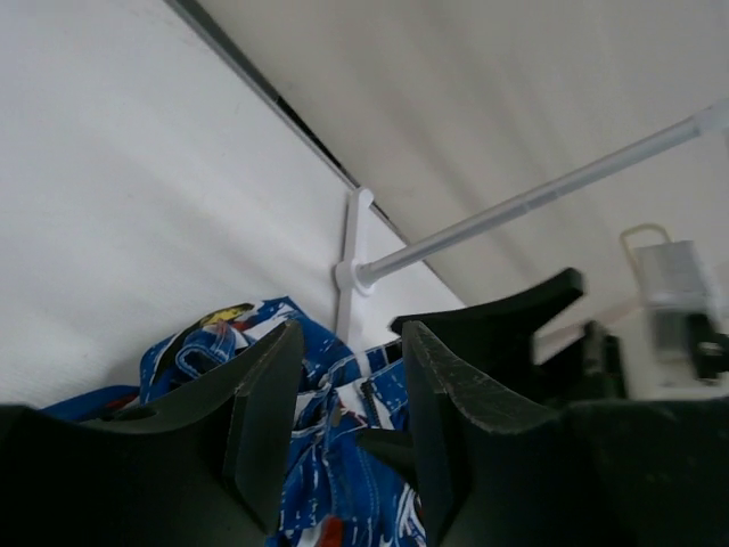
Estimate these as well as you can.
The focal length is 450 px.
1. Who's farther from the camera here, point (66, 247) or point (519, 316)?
point (66, 247)
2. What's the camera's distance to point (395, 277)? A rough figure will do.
739 mm
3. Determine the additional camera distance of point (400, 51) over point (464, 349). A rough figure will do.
333 mm
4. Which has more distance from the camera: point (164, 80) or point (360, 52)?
point (360, 52)
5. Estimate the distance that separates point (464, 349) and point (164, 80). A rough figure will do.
438 mm
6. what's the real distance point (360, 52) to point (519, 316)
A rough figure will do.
506 mm
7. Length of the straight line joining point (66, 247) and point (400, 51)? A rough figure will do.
497 mm
